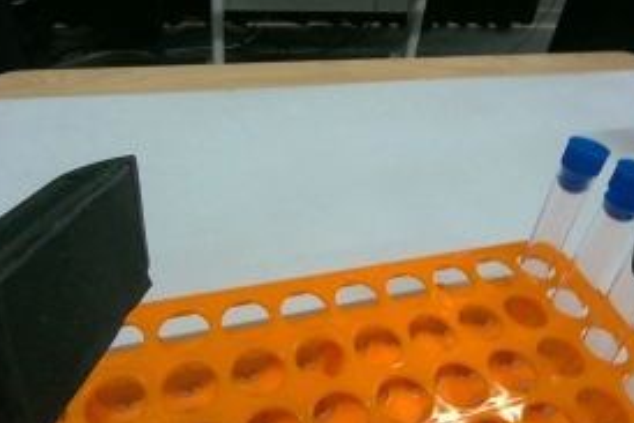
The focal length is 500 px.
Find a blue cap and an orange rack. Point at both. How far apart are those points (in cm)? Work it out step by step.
Blue cap: at (586, 153), depth ≈ 19.7 cm
Orange rack: at (426, 345), depth ≈ 19.5 cm
Offset in the image plane ≈ 9.8 cm
Depth offset = 19.7 − 19.5 = 0.2 cm
Total distance = √(offset in the image plane² + depth offset²) = √(9.8² + 0.2²) = 9.8 cm
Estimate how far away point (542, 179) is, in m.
0.39
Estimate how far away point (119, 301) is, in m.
0.08
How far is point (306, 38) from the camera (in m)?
2.23
